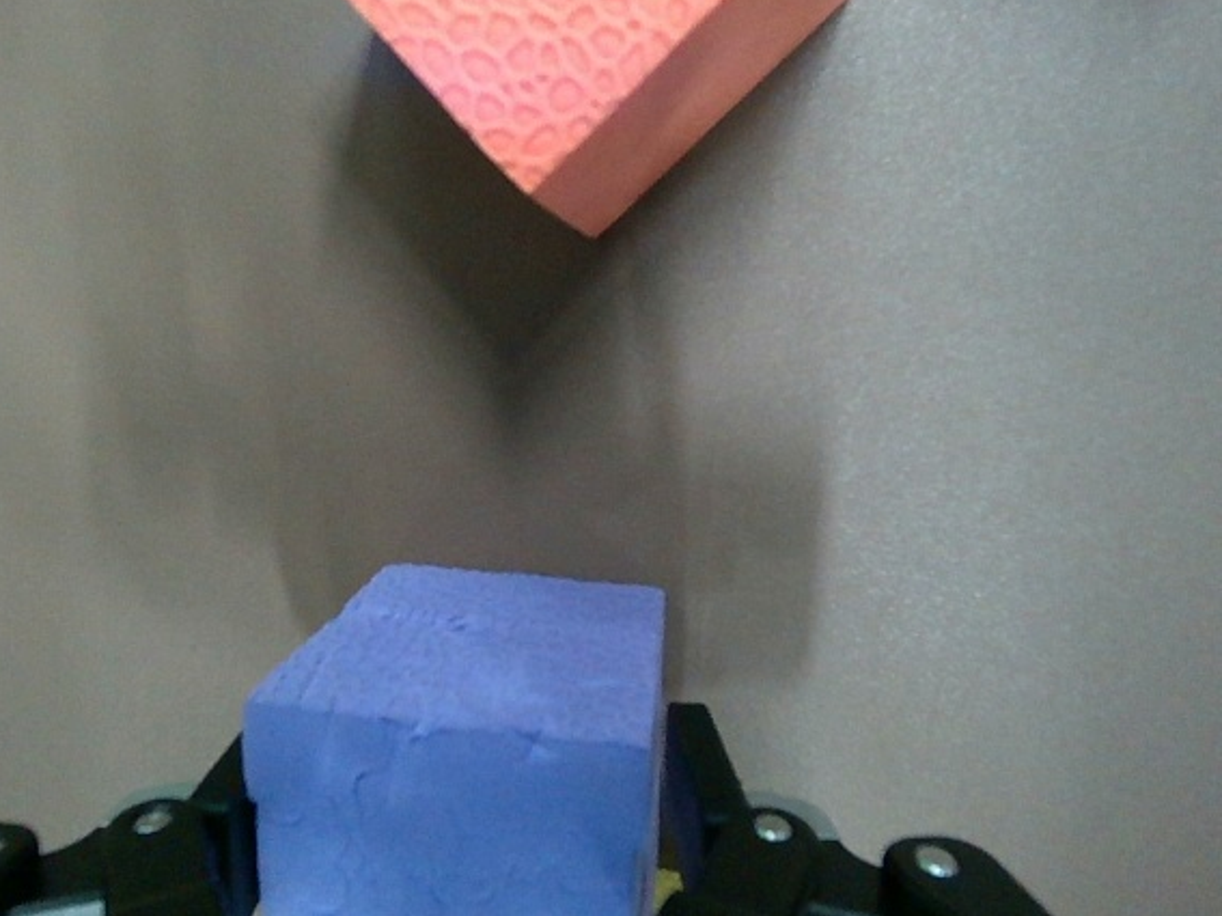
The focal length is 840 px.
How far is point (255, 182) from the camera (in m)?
0.165
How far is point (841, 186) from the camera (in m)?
0.144
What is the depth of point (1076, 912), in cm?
15.7
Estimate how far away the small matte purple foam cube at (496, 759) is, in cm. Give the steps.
Real size ≈ 5.9 cm
Edge pixels: (246, 759), (658, 759)
Size in pixels = 658 - 246 = 412 px
Depth = focal length * real size / size in pixels = 840 * 5.9 / 412 = 12.0 cm
